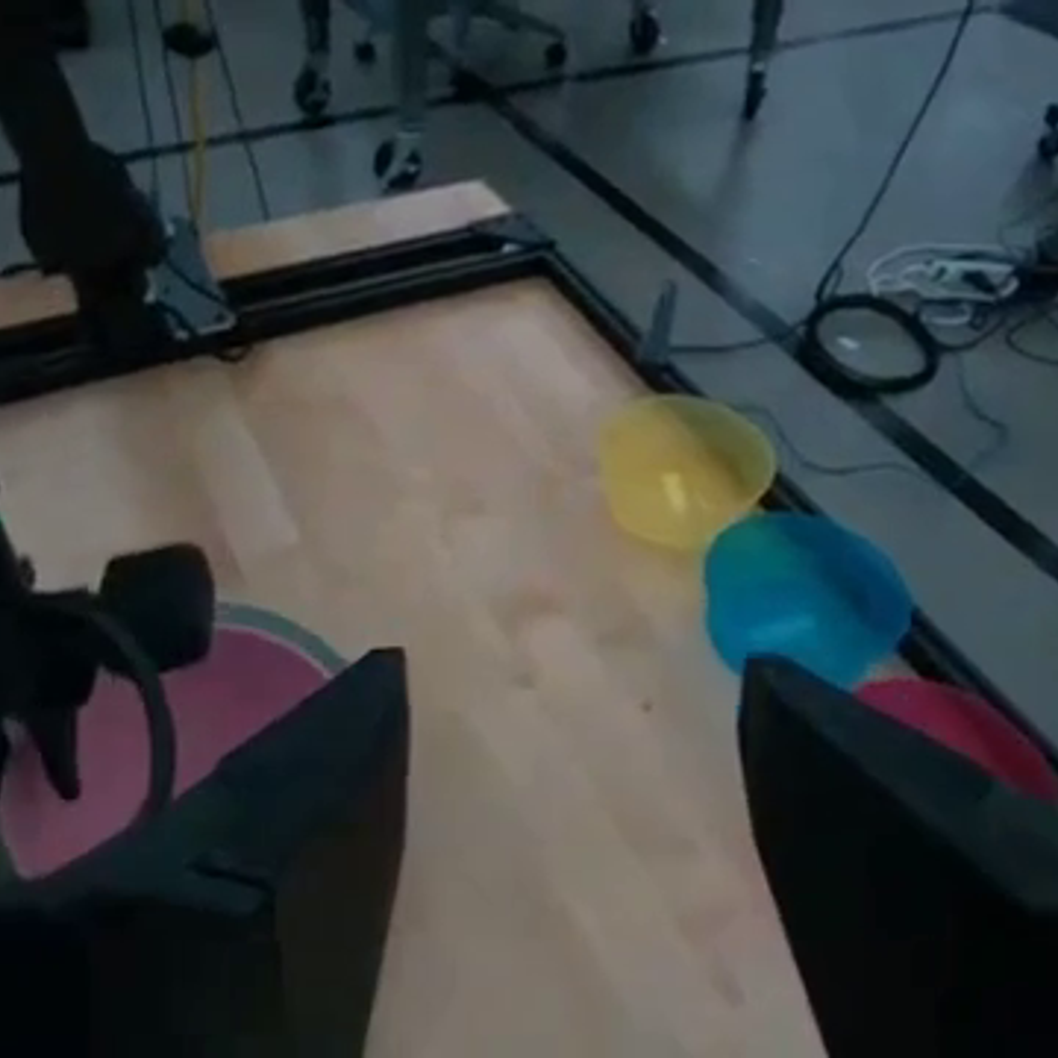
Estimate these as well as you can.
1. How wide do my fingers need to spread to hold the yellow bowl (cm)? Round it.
~12 centimeters
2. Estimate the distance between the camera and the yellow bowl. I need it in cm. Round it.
~68 centimeters
